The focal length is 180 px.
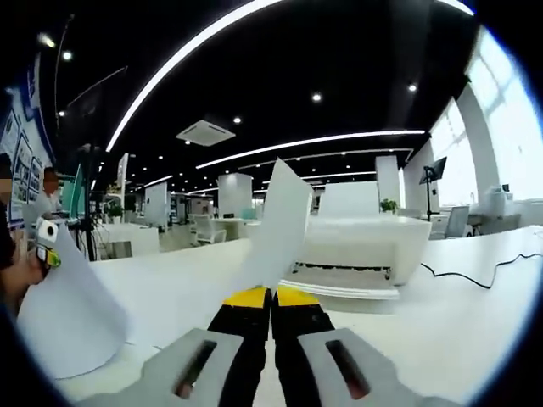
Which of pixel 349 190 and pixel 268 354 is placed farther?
pixel 349 190

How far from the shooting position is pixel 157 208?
7.584ft

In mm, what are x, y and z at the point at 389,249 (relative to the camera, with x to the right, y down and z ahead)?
(242, 89, 300)

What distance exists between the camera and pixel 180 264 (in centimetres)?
53.5

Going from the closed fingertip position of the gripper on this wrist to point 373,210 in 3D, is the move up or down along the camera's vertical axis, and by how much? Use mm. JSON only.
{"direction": "up", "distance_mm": 40}

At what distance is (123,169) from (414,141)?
7.201 meters

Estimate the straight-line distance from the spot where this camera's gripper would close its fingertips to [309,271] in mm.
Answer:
330

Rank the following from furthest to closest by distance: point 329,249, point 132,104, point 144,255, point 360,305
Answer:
point 132,104
point 144,255
point 329,249
point 360,305

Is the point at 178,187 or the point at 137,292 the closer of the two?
the point at 137,292

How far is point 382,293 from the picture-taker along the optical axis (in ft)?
0.775

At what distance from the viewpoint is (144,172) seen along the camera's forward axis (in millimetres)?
4780

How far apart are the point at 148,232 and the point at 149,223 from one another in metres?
0.943

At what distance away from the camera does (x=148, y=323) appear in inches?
7.42

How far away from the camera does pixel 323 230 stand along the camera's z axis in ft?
1.104

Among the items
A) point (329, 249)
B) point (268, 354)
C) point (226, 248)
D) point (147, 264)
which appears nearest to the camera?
point (268, 354)

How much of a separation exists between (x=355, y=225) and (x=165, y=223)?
2.488 meters

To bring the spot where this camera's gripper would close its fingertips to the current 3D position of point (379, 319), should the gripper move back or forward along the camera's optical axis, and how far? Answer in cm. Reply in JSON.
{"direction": "forward", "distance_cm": 7.3}

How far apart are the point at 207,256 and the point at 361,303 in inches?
22.70

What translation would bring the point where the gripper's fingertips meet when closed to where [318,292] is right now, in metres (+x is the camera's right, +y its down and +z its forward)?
(0.075, 0.100, 0.162)

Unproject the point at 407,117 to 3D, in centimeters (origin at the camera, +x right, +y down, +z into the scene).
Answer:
(303.0, -196.9, 271.5)

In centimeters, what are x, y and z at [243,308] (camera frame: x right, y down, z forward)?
(-1.4, 5.3, 8.2)

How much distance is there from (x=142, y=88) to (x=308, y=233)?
2795 mm

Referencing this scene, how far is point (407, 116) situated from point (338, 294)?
14.191 feet

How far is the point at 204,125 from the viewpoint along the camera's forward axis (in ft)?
9.238

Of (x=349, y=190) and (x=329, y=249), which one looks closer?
(x=329, y=249)

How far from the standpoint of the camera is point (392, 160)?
14.673 feet

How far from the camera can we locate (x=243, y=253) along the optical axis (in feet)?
2.422
